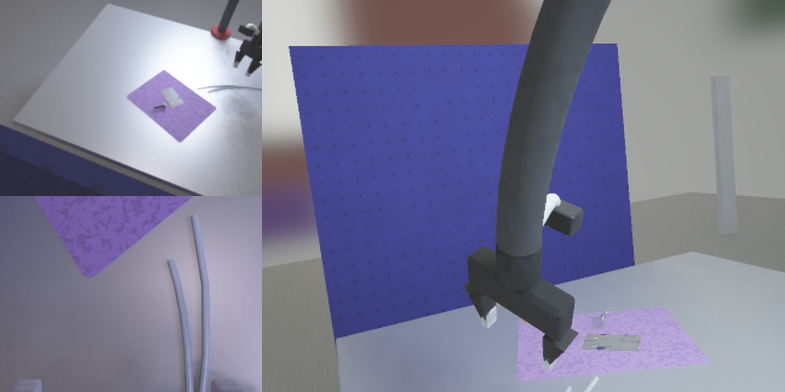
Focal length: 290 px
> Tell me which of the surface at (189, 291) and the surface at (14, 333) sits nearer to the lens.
Comparing the surface at (189, 291) and the surface at (14, 333), the smaller distance from the camera belongs to the surface at (189, 291).
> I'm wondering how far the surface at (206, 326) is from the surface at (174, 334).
The surface at (206, 326) lies at a distance from the surface at (174, 334) of about 1.0 inches.
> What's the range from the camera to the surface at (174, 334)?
The depth at the surface at (174, 334) is 9.2 inches.
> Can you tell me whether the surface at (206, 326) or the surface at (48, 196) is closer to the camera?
Of the surface at (206, 326) and the surface at (48, 196), the camera is closer to the surface at (206, 326).
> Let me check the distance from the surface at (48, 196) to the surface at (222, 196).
The distance of the surface at (48, 196) from the surface at (222, 196) is about 6.8 inches.
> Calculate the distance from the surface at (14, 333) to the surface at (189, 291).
The vector from the surface at (14, 333) to the surface at (189, 291) has a length of 6.8 inches.
